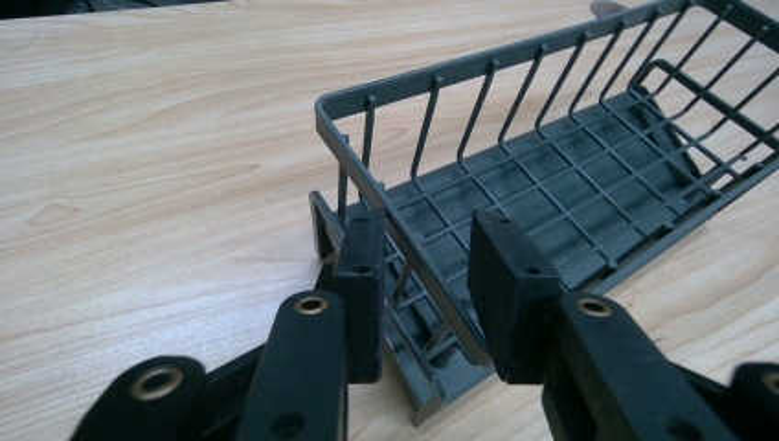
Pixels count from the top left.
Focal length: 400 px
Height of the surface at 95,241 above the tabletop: 0.0 inches
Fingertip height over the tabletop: 3.5 inches
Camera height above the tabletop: 7.4 inches
